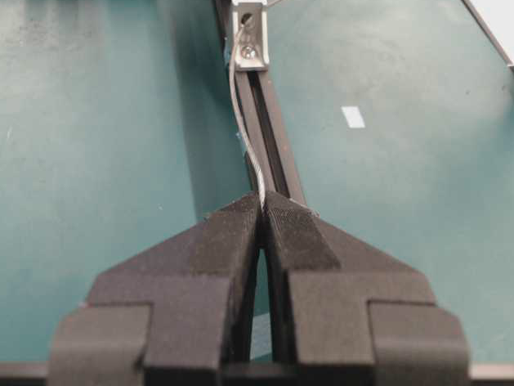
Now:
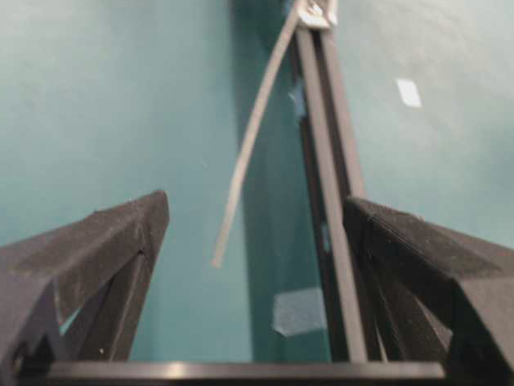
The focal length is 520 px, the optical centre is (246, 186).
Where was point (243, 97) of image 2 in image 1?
[195, 140]
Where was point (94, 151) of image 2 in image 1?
[57, 206]
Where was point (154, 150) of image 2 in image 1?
[113, 198]
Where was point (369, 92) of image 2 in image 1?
[315, 120]
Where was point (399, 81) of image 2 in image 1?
[343, 107]
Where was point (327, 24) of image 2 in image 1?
[262, 65]
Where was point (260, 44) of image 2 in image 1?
[208, 90]
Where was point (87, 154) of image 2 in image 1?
[51, 210]
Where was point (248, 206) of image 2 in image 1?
hidden
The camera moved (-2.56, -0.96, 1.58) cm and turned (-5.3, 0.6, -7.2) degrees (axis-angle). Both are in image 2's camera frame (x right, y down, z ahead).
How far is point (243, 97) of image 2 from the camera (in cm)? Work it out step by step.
Same point in image 1: (195, 140)
Lens distortion: small
Corrected for the turn = (195, 140) rotated by (5.3, -0.6, 7.2) degrees = (198, 85)
Parallax in x = 198 - 243 = -45 px
Pixels from centre = 198 - 246 = -48 px
Depth = (focal length × move right - pixels from centre × move ahead) / parallax = (520 × (-2.56) - (-48) × 1.58) / (-45) = (-1331.2 - (-75.84)) / (-45) = -1255.36 / (-45) = 27.9 cm
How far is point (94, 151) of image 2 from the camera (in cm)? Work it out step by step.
Same point in image 1: (57, 206)
Lens distortion: small
Corrected for the turn = (57, 206) rotated by (5.3, -0.6, 7.2) degrees = (52, 134)
Parallax in x = 52 - 94 = -42 px
Pixels from centre = 52 - 246 = -194 px
Depth = (focal length × move right - pixels from centre × move ahead) / parallax = (520 × (-2.56) - (-194) × 1.58) / (-42) = (-1331.2 - (-306.52)) / (-42) = -1024.68 / (-42) = 24.4 cm
